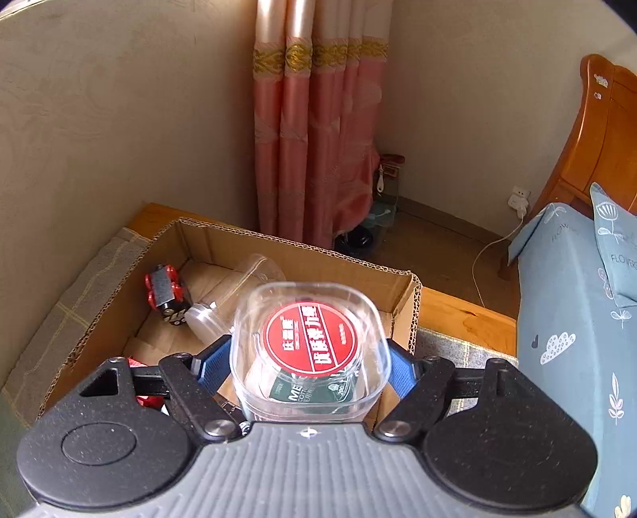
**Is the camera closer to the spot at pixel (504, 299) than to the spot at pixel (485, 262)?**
Yes

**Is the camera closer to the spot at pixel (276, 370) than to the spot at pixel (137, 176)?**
Yes

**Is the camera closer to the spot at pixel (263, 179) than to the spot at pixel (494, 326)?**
No

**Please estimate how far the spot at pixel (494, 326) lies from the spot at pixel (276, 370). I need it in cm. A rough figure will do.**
Approx. 32 cm

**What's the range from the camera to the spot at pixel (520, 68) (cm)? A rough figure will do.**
Approx. 66 cm

